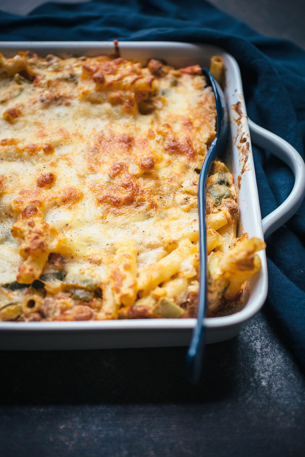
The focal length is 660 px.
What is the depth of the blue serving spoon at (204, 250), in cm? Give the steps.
Edges: (214, 77), (198, 381)
Real size across the view ≈ 20.2 cm
Size in pixels = √((214 - 198)² + (381 - 77)²) = 304 px
Distance from the camera = focal length · real size / size in pixels = 660 · 20.2 / 304 = 43.9 cm
